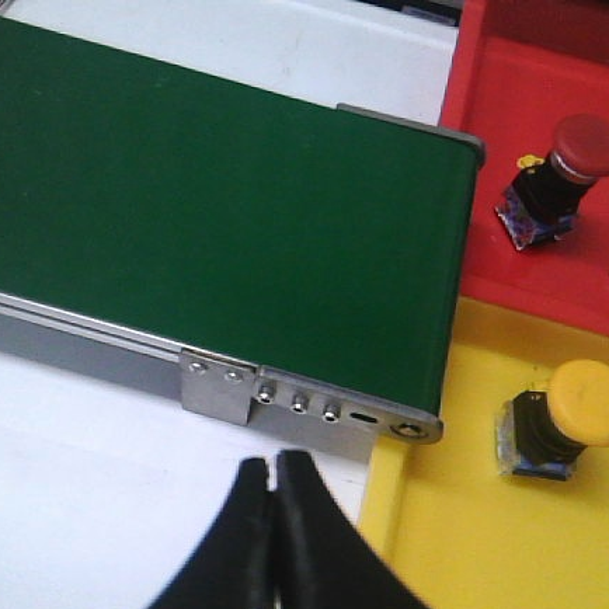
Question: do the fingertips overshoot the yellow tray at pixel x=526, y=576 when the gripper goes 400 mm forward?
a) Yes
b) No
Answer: a)

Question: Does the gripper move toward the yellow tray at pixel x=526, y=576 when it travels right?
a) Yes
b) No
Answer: a)

